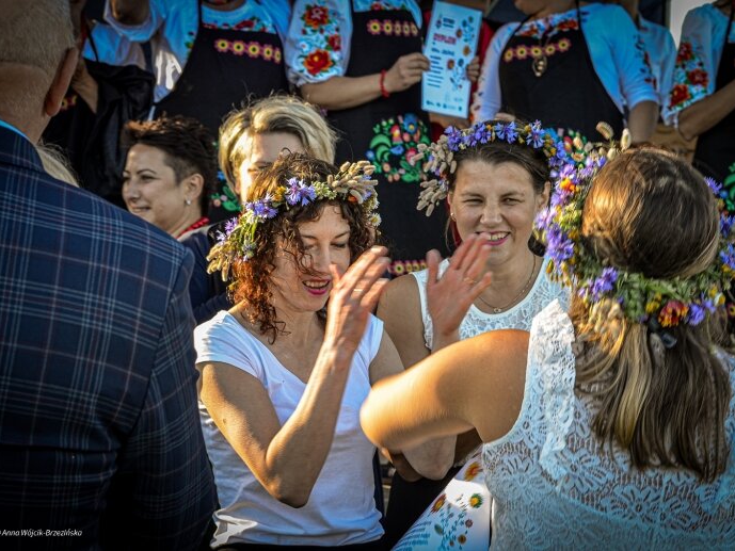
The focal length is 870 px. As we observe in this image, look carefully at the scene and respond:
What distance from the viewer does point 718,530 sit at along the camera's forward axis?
1877mm

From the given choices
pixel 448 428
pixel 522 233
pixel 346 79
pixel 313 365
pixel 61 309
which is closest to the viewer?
pixel 61 309

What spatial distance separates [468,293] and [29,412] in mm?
1094

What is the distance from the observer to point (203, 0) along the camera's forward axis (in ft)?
14.9

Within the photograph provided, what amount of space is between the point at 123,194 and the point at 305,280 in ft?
6.65

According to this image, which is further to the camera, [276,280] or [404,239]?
[404,239]

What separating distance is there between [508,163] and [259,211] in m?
1.19

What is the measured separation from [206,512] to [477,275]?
0.86 m

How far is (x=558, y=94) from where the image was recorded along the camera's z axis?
182 inches

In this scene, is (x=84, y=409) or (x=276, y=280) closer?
(x=84, y=409)

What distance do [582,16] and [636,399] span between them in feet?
11.2

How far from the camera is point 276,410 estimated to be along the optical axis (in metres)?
2.53

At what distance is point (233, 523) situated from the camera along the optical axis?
98.9 inches

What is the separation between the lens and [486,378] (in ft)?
6.14

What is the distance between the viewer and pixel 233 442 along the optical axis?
238cm

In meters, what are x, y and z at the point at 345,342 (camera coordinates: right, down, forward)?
(-0.05, 0.15, 1.97)

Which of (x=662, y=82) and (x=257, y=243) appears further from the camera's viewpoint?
(x=662, y=82)

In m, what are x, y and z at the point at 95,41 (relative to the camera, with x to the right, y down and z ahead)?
(-1.46, -1.26, 4.66)

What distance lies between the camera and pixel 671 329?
1907mm

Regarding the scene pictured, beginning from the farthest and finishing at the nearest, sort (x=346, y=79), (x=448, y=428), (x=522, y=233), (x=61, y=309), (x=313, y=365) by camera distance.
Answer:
(x=346, y=79) → (x=522, y=233) → (x=313, y=365) → (x=448, y=428) → (x=61, y=309)

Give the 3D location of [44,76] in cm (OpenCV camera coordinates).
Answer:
(-60, -37, 162)

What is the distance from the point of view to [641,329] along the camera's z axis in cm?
188

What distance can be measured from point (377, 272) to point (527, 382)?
0.40 m
